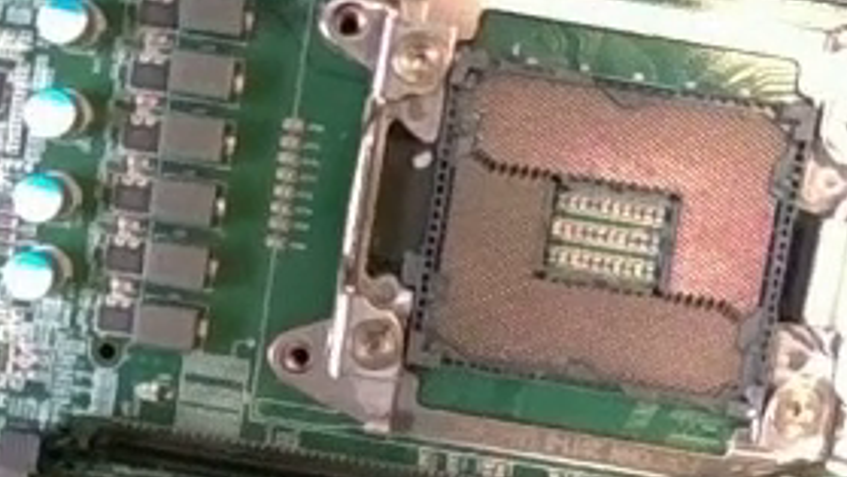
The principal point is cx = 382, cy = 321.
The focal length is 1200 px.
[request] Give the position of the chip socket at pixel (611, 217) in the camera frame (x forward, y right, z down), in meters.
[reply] (0.197, 0.038, -0.017)
